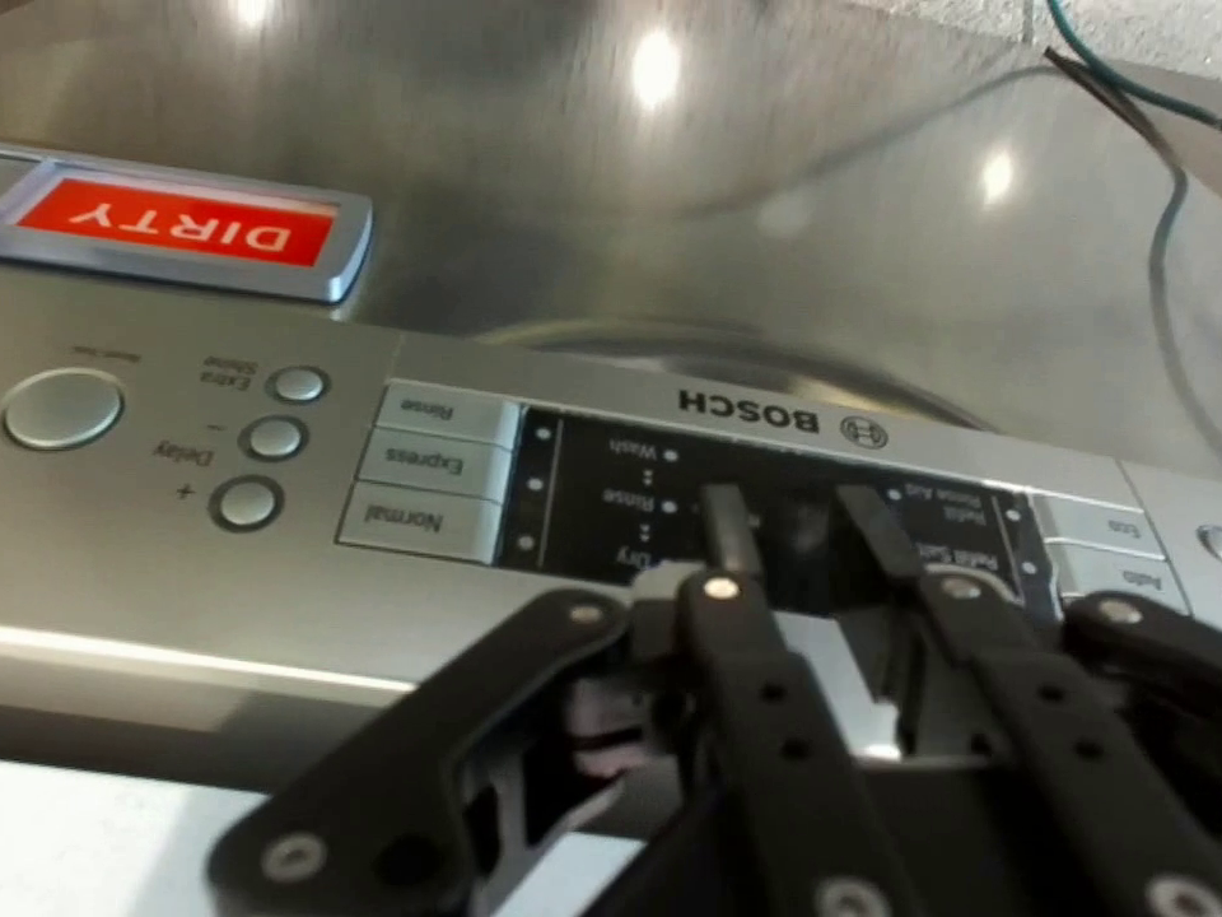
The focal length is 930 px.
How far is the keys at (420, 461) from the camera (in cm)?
18.5
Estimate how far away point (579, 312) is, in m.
0.283
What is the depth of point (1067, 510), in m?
0.218
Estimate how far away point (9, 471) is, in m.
0.174
